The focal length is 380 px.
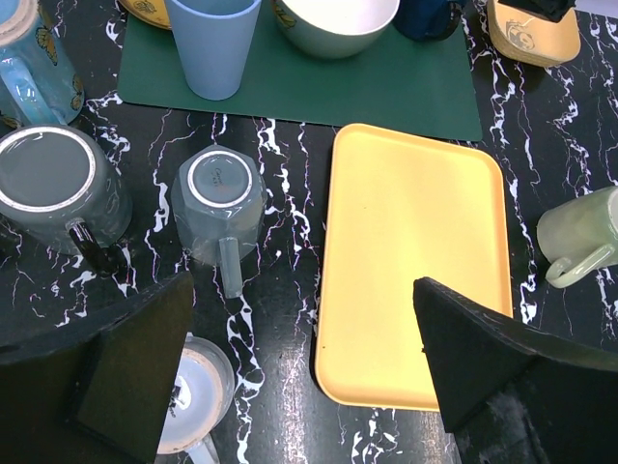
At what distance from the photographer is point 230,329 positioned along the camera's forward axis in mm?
358

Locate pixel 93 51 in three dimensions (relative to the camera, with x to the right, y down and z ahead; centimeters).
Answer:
(-23.8, -20.1, 40.8)

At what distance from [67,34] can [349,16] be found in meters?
0.327

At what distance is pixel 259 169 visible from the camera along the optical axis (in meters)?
0.412

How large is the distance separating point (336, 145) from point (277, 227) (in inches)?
4.74

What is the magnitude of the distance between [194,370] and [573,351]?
0.232 meters

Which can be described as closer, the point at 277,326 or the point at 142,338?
the point at 142,338

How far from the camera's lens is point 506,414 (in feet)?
0.270

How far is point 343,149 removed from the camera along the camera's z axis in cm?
43.9

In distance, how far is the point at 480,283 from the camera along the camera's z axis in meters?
0.431

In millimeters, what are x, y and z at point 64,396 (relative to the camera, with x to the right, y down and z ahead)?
(-45, 30, 68)

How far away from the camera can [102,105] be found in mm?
393

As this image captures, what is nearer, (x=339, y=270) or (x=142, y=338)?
(x=142, y=338)

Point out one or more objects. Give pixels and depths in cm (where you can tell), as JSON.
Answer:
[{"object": "clear faceted mug", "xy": [220, 198]}, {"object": "pale green mug", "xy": [584, 243], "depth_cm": 41.2}, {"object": "grey mug", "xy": [59, 185], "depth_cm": 27.7}]

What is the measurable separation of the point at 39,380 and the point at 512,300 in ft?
1.545

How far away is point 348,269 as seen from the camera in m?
0.399

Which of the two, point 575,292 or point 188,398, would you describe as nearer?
point 188,398

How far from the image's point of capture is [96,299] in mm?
339
